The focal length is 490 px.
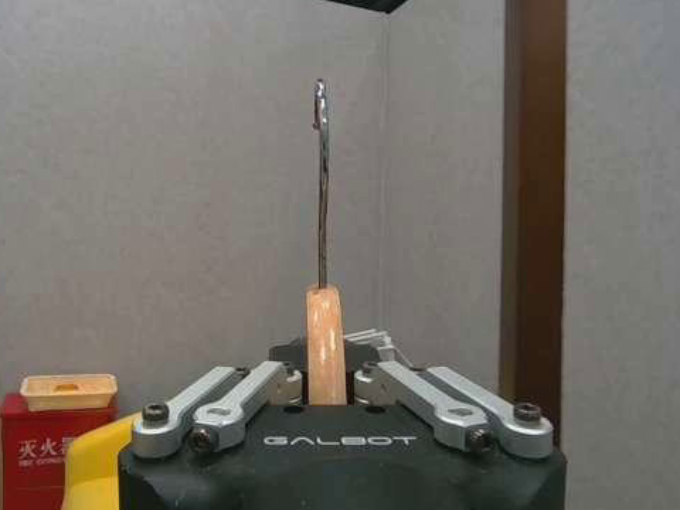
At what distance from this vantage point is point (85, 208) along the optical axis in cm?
91.5

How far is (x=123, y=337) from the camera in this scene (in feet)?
3.16

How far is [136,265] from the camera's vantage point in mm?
948

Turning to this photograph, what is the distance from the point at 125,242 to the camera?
941 mm

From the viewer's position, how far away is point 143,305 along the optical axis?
0.96 metres
